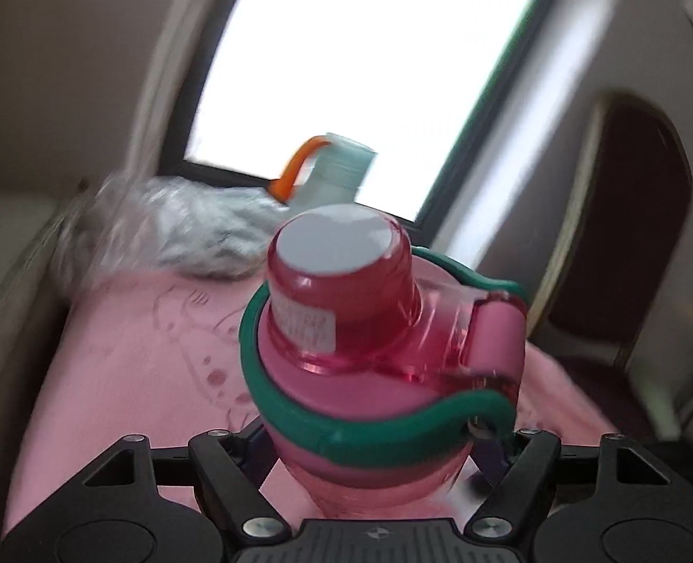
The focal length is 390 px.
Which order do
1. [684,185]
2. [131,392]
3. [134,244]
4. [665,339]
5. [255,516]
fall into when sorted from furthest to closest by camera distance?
[665,339] → [684,185] → [134,244] → [131,392] → [255,516]

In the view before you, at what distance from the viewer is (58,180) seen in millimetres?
367

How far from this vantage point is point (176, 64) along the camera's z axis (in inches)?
16.08

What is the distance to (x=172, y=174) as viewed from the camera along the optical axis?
0.516 meters

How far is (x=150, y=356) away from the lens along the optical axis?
252 millimetres

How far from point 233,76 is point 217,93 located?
0.111 ft

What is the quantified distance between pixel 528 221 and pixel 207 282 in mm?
480

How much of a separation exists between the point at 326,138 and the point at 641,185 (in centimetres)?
55.4

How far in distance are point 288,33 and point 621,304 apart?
0.722 metres

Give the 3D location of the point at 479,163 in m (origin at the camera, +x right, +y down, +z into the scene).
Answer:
(0.222, -0.206, 0.621)

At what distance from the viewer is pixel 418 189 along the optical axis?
66.4 cm

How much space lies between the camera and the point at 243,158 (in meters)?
0.564

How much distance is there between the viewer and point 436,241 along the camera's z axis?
686mm

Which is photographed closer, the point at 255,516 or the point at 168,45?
the point at 255,516

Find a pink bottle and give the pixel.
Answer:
(343,328)

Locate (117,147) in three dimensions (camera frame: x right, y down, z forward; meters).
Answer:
(-0.265, -0.159, 0.377)

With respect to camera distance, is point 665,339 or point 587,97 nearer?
point 587,97

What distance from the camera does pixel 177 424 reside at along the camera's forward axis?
0.213m
